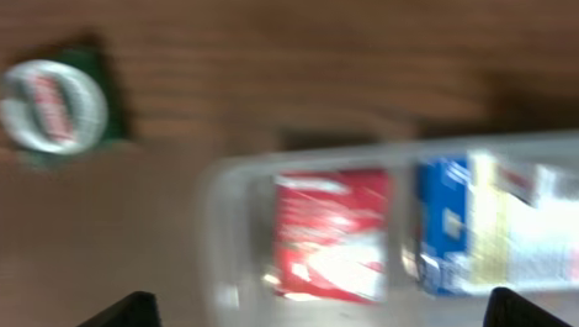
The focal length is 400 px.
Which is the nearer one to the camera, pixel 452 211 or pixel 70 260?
pixel 452 211

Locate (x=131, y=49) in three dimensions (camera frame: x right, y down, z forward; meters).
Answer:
(-0.106, -0.076, 0.276)

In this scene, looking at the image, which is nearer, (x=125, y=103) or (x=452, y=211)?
(x=452, y=211)

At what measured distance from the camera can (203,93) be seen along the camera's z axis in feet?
0.919

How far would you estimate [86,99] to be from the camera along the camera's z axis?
0.254 meters

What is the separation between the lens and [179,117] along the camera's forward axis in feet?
0.928

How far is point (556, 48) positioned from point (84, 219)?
1.174 feet

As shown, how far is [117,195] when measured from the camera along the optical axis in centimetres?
29.2

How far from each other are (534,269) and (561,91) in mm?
128

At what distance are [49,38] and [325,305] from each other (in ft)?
0.884

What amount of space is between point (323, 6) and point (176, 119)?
0.126m

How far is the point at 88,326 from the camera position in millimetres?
83

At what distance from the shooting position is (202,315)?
305 mm

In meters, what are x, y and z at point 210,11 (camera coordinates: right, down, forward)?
(-0.053, -0.101, 0.272)

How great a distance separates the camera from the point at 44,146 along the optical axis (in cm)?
25.9

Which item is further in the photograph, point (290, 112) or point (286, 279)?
point (290, 112)

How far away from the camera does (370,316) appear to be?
304 millimetres

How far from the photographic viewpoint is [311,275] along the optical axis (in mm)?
256

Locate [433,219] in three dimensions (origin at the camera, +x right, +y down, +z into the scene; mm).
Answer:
(95, 37, 260)

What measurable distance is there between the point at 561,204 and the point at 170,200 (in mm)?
247

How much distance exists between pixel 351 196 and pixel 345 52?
10.1 centimetres
